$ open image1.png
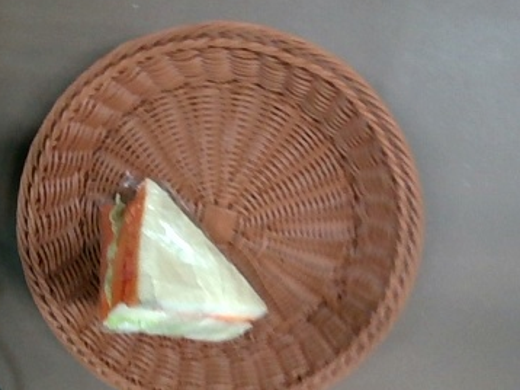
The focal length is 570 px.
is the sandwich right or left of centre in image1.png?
left
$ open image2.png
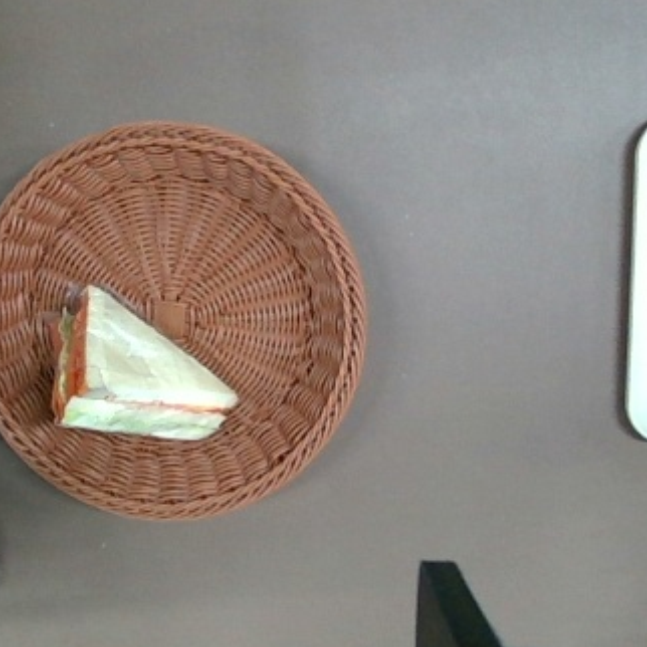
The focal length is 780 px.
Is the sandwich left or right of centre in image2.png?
left
